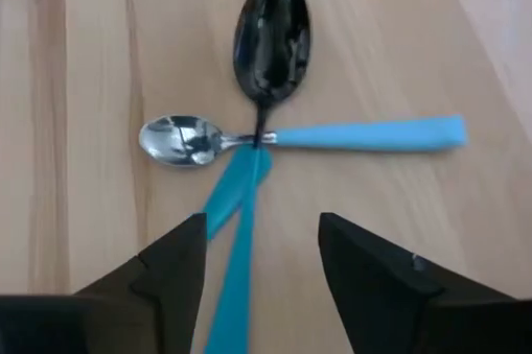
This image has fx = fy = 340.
Q: Measure the width of the long light-blue handle at <433, 134> from the image.
A: ~14 millimetres
Q: How far off is the long light-blue handle at <433, 134> from the black spoon at <273, 33>?
A: ~92 millimetres
Q: I need the length of the long light-blue handle at <433, 134>.
A: ~88 millimetres
